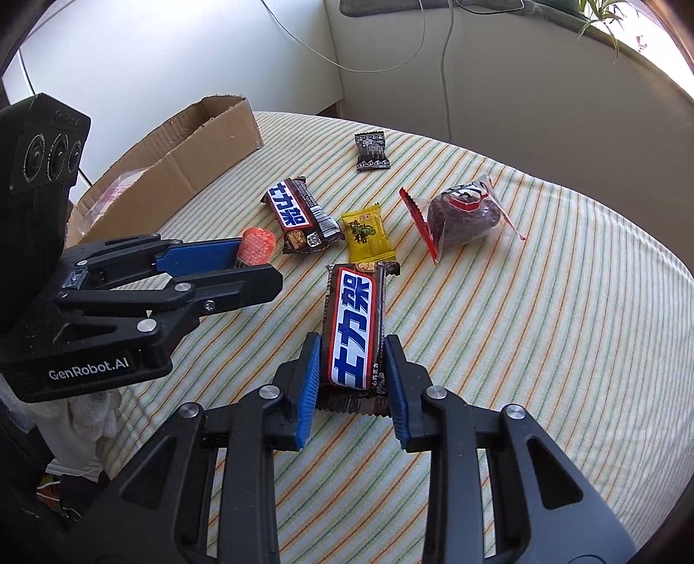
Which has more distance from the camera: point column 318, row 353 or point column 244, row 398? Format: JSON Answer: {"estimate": "point column 318, row 353"}
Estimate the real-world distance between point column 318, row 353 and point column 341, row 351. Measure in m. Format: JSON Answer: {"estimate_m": 0.010}
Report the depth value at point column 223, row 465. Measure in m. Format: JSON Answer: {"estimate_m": 0.106}
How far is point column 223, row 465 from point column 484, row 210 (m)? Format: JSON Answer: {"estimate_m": 0.209}
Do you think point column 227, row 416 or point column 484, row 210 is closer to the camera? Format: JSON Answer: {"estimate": "point column 227, row 416"}
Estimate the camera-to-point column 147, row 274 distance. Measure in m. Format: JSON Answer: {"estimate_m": 0.125}
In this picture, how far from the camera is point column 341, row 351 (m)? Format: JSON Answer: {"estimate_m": 0.110}
